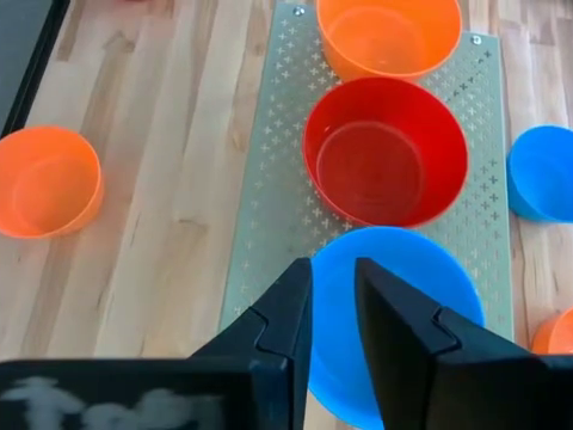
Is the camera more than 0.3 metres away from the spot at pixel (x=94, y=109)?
yes
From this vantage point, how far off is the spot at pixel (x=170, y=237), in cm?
It's 42.9 centimetres away.
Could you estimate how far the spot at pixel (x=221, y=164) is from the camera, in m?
0.456 metres from the camera.
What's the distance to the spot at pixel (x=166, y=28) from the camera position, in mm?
Close to 507 millimetres.
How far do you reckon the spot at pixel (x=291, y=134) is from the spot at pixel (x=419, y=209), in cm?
Close to 11.9 centimetres.
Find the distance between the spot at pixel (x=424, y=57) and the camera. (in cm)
The spot at pixel (x=424, y=57) sits about 33.0 centimetres away.
